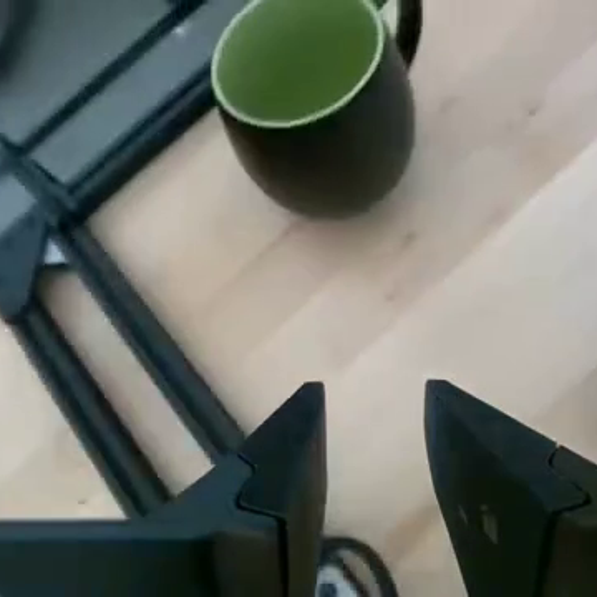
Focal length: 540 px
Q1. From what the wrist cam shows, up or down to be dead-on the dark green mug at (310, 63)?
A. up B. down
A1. A.

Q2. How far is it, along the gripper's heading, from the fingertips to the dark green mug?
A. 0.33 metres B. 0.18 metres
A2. B.

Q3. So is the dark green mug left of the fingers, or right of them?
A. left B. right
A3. A.

